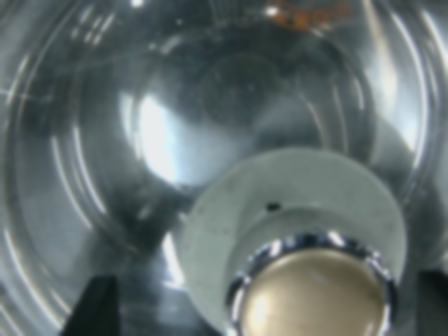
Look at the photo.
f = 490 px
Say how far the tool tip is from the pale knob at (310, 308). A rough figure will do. about 4 cm
